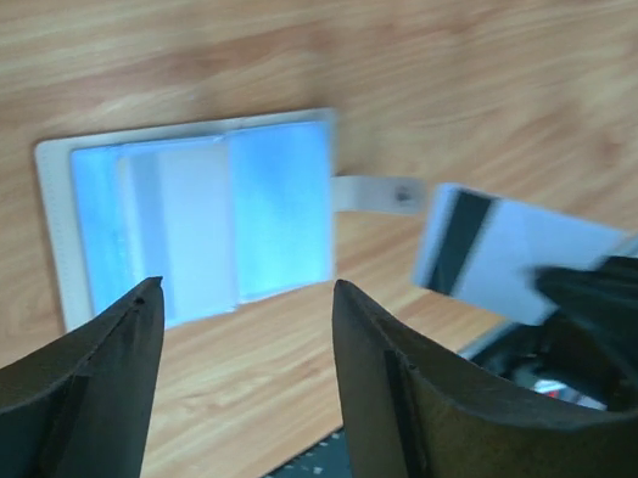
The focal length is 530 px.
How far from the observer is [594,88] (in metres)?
0.461

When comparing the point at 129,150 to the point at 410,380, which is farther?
the point at 129,150

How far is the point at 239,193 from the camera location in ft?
0.883

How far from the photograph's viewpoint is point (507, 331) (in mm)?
483

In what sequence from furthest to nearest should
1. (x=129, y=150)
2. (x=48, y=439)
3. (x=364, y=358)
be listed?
1. (x=129, y=150)
2. (x=364, y=358)
3. (x=48, y=439)

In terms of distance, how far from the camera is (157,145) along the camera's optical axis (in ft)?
0.770

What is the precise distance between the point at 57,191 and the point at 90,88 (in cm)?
4.8

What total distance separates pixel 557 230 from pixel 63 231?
0.197m

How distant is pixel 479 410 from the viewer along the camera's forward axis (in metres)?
0.068

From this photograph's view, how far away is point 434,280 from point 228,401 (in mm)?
166

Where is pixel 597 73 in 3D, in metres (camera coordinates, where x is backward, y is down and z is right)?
(-0.457, -0.136, 0.226)

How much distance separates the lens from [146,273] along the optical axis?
0.820ft

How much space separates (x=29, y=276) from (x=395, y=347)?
0.624 ft

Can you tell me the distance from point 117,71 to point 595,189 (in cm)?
44.6

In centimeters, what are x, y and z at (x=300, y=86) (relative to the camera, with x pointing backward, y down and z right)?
(-28.4, -8.2, -1.1)

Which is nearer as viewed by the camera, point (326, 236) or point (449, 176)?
point (326, 236)

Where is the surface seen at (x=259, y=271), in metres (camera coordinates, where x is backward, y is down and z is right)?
(-0.292, 0.018, -0.034)

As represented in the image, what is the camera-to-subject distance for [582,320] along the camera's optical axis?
19.4cm

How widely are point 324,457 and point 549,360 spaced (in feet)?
0.771

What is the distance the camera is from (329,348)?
1.166 feet

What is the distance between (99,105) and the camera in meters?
0.221

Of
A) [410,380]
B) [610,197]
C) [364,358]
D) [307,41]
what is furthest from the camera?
[610,197]

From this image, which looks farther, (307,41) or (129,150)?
(307,41)
